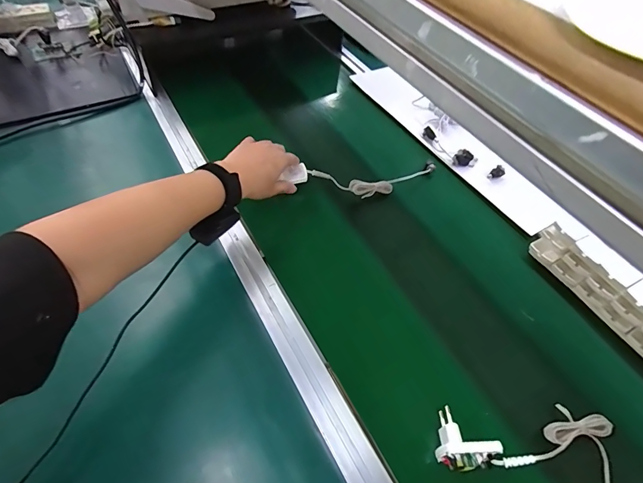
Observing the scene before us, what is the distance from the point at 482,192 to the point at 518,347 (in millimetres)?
302

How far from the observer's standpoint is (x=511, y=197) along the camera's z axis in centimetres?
65.6

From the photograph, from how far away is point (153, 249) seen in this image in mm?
385

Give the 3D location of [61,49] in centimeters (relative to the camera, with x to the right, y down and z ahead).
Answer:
(-56.5, -41.9, 80.4)

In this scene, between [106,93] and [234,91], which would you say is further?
[234,91]

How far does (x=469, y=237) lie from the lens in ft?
2.124

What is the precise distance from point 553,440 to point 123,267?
479 millimetres

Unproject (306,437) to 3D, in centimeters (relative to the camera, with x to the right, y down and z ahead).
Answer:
(-1.6, 21.1, 41.0)

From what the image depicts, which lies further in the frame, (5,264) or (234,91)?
(234,91)

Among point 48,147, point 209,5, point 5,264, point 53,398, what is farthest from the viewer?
point 209,5

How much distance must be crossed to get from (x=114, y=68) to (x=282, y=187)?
52.3 centimetres

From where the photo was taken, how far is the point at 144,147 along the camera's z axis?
69.1 centimetres

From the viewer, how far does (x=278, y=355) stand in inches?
18.25

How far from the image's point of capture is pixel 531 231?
24.91 inches

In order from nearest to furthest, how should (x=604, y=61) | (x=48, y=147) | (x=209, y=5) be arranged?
(x=604, y=61)
(x=48, y=147)
(x=209, y=5)

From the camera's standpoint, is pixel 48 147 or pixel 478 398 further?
pixel 48 147

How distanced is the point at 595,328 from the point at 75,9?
1.257 m

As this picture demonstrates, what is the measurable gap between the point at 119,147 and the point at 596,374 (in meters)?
0.872

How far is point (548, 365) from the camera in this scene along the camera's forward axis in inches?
18.26

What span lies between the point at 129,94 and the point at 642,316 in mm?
898

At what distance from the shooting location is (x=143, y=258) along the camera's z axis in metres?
0.377

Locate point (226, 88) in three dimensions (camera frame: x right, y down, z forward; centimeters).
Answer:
(-21.2, -34.0, 82.8)

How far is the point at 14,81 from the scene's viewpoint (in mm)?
775
